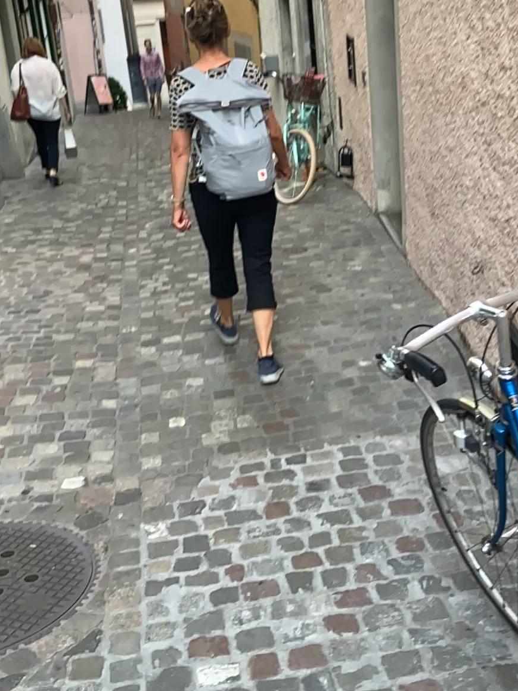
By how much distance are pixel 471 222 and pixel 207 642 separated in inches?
77.6

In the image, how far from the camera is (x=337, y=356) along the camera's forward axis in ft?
14.1

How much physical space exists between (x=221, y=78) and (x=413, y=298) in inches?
68.0

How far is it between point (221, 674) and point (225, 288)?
214 centimetres

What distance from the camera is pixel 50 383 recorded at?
432cm

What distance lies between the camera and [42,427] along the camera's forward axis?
3854mm

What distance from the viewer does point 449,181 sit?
4.00 metres

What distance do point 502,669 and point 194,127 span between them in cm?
232

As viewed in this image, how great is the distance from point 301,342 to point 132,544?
1761 millimetres

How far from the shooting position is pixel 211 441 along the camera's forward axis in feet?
11.9

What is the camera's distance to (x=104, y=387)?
4.24 m

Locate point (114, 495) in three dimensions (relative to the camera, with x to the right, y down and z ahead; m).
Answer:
(-0.48, 0.49, 3.28)

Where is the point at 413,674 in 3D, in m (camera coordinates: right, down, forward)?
(0.36, 0.75, 2.27)

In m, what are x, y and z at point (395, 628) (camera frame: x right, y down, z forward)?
(0.34, 0.70, 2.43)

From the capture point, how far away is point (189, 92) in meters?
3.71

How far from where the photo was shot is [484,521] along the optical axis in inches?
85.9

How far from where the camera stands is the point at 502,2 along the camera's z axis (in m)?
2.96
